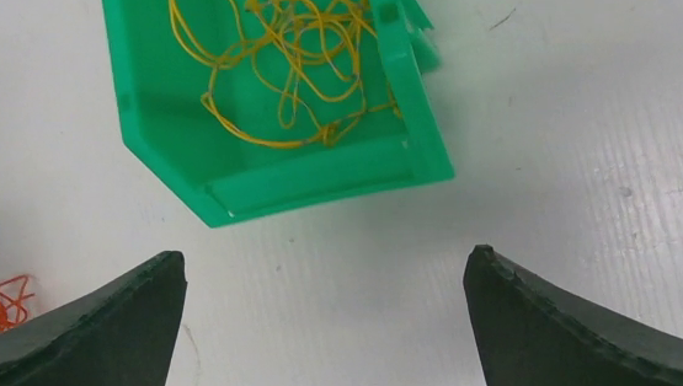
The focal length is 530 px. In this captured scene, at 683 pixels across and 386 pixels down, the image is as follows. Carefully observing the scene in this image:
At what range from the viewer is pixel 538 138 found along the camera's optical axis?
23.6 centimetres

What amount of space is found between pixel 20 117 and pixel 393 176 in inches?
10.44

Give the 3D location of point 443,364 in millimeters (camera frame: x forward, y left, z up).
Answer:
(252, -48, -81)

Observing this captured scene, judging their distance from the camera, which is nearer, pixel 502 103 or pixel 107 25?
pixel 107 25

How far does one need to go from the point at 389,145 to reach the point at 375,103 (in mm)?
52

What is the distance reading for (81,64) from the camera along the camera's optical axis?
325 millimetres

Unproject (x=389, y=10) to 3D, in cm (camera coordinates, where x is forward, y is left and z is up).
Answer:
(17.8, -1.6, 6.1)

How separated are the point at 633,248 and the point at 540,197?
4.2cm

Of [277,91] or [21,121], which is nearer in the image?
[277,91]

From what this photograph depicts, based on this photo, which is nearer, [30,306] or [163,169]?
[163,169]

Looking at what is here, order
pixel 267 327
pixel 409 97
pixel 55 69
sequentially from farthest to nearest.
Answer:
pixel 55 69 > pixel 267 327 > pixel 409 97

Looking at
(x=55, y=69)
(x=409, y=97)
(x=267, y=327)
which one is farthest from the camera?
(x=55, y=69)

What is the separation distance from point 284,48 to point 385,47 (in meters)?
0.105

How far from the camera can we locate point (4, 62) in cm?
34.8

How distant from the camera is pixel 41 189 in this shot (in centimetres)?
33.8

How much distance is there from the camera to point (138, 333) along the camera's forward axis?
11.1cm

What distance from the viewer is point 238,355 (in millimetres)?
289

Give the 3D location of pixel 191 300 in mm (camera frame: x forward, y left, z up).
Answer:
(299, 85, -61)

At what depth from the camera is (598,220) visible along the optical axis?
0.229 meters

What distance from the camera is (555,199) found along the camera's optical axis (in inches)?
9.23

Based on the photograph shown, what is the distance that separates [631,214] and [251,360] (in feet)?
0.654

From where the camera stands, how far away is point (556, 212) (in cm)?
23.4

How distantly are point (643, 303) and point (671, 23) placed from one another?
0.379 feet
